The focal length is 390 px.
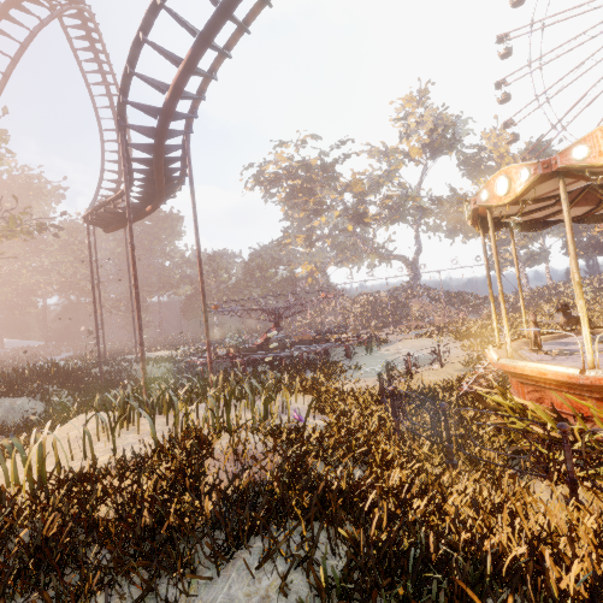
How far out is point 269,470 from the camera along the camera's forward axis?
5648 mm

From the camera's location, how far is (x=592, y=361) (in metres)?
6.28

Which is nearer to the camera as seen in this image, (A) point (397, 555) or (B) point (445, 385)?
(A) point (397, 555)

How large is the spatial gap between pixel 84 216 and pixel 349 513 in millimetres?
21743

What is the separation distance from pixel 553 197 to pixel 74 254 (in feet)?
282

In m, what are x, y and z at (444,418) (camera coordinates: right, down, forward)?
(2.56, 2.08, 6.90)

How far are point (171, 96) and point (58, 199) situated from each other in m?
84.2

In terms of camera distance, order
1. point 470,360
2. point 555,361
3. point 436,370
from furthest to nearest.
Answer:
point 470,360
point 436,370
point 555,361

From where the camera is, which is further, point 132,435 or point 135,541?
point 132,435

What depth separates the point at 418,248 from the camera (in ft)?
195

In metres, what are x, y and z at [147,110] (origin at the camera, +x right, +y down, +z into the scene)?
(-4.59, -5.72, 11.41)

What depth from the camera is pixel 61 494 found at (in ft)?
17.9

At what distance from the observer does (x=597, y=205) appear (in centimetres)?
1001

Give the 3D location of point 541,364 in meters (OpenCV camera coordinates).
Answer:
(4.42, 1.15, 7.08)

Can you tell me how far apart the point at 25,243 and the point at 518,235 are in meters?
87.1

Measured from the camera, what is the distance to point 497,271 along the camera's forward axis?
27.2 feet

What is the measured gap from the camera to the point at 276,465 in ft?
20.3

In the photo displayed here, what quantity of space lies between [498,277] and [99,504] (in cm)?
832

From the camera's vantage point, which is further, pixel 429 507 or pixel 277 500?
pixel 429 507

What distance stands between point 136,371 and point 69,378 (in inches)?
234

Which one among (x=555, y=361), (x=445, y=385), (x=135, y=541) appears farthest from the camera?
(x=445, y=385)

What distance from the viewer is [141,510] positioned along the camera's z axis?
4.66 meters

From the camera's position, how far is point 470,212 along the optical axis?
9.09 m
